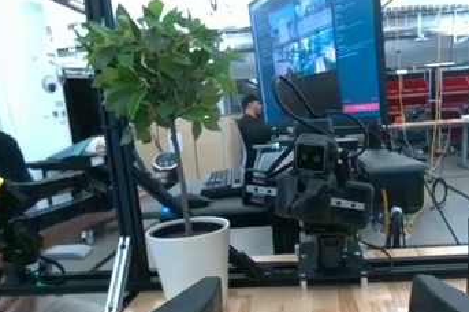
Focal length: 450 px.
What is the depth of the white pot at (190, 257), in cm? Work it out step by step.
Actual size: about 11.1 cm
Opposite edges: (155, 261), (227, 261)
Apparent size = 227 - 155 = 72 px
Distance = focal length * actual size / apparent size = 450 * 11.1 / 72 = 69.4 cm
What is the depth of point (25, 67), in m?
3.70
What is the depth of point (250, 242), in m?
1.23
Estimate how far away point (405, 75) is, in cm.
468.4
